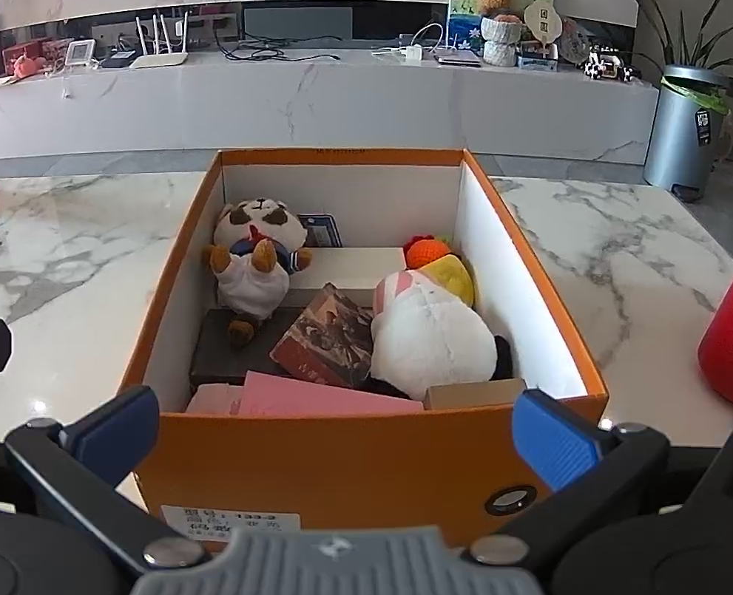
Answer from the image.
- the book at (325, 335) depth value: 34.9 cm
- larger camera distance the panda plush at (259, 243) or the marble table at (66, 243): the marble table
- the point at (119, 58) range from camera: 169.7 cm
- the white plush at (429, 331) distance from lens: 32.8 cm
- viewer distance to the pink box at (317, 397): 29.1 cm
- the orange box at (348, 463) depth value: 22.8 cm
- the point at (657, 171) distance to camera: 168.5 cm
